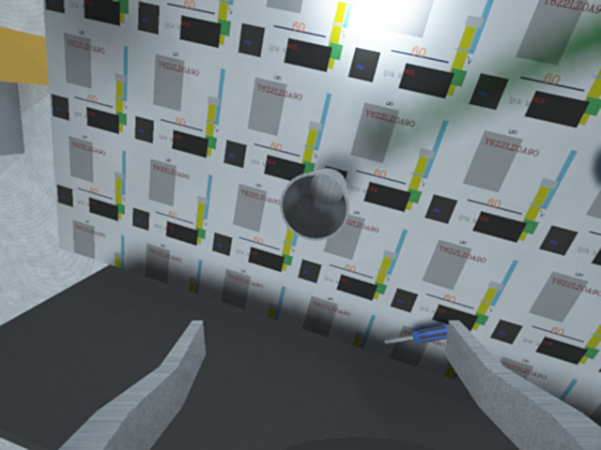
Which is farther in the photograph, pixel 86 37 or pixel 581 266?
pixel 86 37

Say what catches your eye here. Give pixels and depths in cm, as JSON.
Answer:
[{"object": "screwdriver", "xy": [424, 335], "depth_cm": 50.4}, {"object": "cup", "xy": [315, 204], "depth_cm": 47.6}]

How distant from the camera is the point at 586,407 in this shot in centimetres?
50.2

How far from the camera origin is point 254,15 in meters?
0.427

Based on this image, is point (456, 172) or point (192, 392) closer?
point (456, 172)

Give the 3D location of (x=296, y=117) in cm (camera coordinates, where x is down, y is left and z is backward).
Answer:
(-15.4, 0.6, -45.7)

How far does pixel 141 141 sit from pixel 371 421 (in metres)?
0.619

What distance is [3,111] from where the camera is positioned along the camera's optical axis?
1235mm

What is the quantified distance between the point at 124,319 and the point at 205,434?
305 mm

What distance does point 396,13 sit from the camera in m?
0.392

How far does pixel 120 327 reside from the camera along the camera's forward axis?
0.632m

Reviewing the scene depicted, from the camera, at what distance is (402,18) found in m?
0.392

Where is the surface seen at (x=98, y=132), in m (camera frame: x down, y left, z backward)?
(-0.155, 0.339, -0.535)

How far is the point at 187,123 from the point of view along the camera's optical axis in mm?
496

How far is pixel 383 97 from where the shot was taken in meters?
0.425

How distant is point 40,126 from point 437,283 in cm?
158.3

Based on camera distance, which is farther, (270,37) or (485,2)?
(270,37)

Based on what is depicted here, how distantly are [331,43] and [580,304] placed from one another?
50.2 cm
